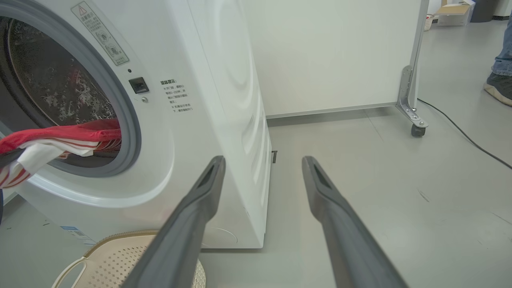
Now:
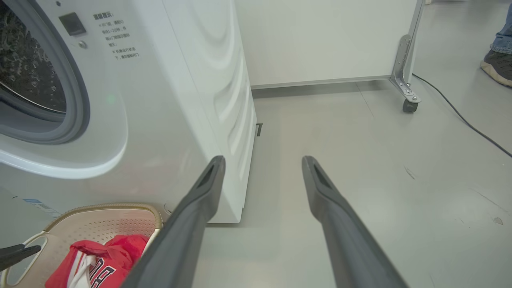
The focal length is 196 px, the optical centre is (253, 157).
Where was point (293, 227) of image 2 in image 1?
[314, 251]
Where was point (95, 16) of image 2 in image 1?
[162, 82]
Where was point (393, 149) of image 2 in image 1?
[405, 172]
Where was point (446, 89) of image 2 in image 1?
[452, 112]
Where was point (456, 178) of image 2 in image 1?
[470, 199]
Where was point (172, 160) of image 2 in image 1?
hidden
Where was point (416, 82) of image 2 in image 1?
[421, 106]
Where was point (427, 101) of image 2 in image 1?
[434, 124]
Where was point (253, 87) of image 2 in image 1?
[267, 117]
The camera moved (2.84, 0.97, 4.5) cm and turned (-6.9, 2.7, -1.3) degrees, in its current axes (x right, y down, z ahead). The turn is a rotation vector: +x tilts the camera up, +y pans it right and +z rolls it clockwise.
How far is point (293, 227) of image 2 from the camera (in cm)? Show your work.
In image 1: (314, 251)
Lens distortion: small
With the camera's turn undone = (314, 251) rotated by (6.9, -2.7, 1.3) degrees = (300, 224)
Shift in x = 300 - 293 = 7 px, too small to triangulate
Estimated depth ~ 47.1 cm
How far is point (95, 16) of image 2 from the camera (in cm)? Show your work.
In image 1: (162, 82)
Lens distortion: too large to triangulate
Estimated depth ~ 18.3 cm
